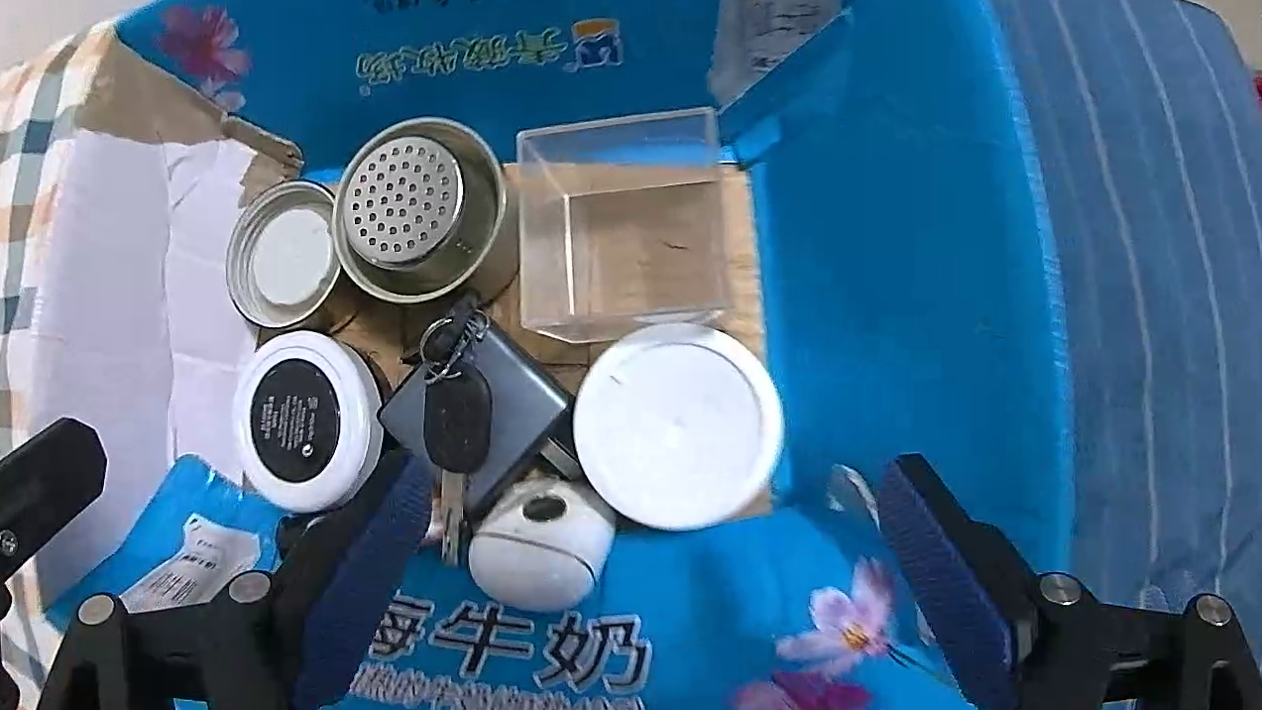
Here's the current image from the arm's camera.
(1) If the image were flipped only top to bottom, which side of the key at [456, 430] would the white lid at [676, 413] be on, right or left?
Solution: right
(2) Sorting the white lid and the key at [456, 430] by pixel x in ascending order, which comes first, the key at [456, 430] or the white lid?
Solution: the key
